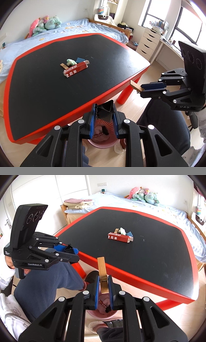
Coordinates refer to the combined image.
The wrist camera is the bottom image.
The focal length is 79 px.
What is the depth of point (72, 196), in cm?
123.5
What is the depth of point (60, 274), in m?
0.268
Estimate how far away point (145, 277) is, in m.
0.180
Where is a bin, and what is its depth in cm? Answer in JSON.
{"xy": [103, 307], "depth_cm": 51.4}
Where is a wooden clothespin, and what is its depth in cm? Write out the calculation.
Pixel: (102, 273)
Opposite edges: (101, 256), (105, 293)
Span in the image = sqrt((105 - 101)^2 + (293 - 256)^2) = 37 px
Actual span: about 6.0 cm
Depth = focal length * actual span / span in the image = 79 * 6.0 / 37 = 12.8 cm
